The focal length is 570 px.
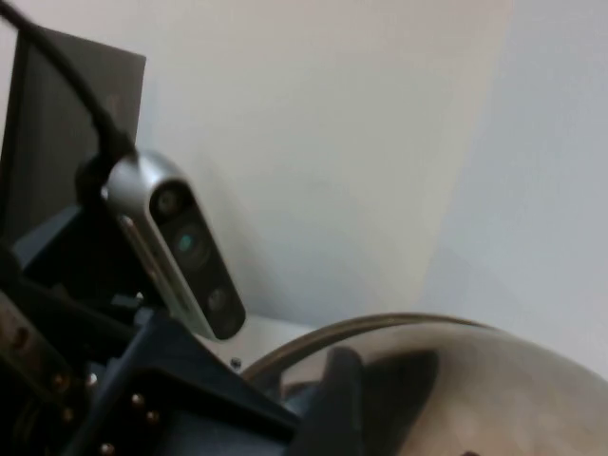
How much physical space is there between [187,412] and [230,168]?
0.693 m

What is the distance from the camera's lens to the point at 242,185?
0.797m

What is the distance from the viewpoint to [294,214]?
0.814m

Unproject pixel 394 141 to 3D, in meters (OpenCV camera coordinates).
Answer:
(0.127, -0.137, 0.793)

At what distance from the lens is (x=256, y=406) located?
108mm

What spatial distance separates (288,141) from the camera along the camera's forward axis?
78.1 cm

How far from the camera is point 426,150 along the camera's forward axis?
2.627ft

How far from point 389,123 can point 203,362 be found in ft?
2.322

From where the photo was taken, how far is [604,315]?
0.649 m

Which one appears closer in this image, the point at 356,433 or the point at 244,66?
the point at 356,433

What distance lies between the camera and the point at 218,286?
0.235m

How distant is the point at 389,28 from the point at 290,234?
0.998ft

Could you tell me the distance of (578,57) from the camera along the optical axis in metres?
0.687

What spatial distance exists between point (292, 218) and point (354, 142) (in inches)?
5.36

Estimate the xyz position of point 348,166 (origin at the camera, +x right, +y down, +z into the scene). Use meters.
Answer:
(0.064, -0.102, 0.798)

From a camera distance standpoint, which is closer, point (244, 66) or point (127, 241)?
point (127, 241)

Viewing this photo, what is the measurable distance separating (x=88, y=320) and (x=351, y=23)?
27.53 inches

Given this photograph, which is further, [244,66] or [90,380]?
[244,66]

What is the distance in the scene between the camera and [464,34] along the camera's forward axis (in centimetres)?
75.5

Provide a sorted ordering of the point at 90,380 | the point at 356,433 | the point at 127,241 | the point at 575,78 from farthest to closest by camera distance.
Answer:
1. the point at 575,78
2. the point at 127,241
3. the point at 90,380
4. the point at 356,433

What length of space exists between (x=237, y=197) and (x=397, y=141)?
23.5cm

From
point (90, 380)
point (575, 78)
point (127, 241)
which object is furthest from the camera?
point (575, 78)

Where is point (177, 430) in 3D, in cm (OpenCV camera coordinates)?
(-2.4, 3.6, 11.1)
